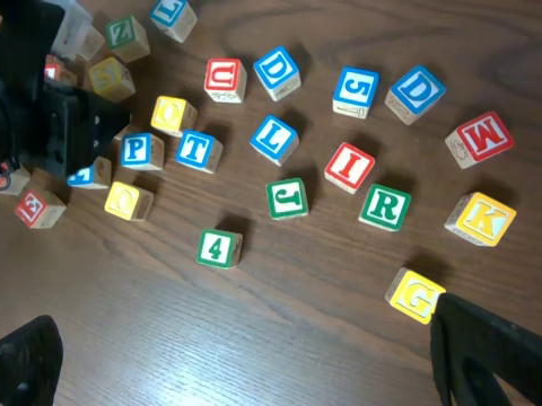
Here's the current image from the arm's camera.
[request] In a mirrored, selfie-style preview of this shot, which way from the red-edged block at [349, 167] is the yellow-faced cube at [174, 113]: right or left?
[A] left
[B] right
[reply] B
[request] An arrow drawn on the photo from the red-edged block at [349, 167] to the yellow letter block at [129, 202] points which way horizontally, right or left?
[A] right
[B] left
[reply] B
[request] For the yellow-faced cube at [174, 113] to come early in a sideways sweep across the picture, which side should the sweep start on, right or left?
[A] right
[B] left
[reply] B
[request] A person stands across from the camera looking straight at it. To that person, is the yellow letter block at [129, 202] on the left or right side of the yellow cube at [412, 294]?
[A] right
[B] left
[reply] A
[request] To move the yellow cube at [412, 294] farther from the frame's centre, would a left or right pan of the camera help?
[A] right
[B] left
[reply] B
